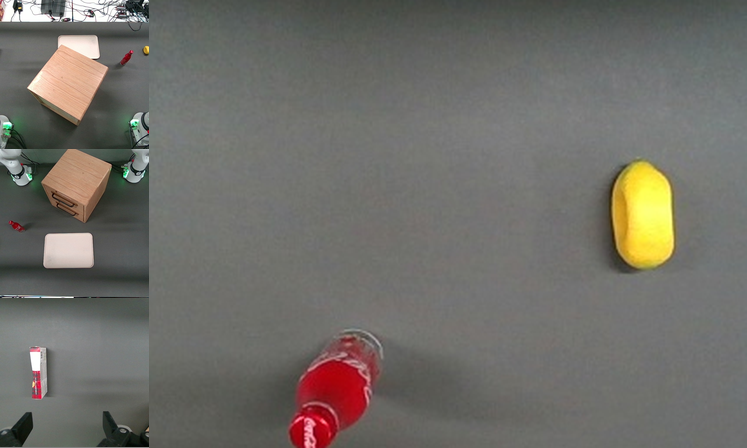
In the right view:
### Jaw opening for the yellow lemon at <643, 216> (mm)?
52 millimeters

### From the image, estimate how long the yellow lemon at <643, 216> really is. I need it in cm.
8.9 centimeters

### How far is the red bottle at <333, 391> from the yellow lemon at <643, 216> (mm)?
275 millimeters

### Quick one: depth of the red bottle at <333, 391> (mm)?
457 millimeters

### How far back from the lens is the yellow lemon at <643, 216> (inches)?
20.8 inches

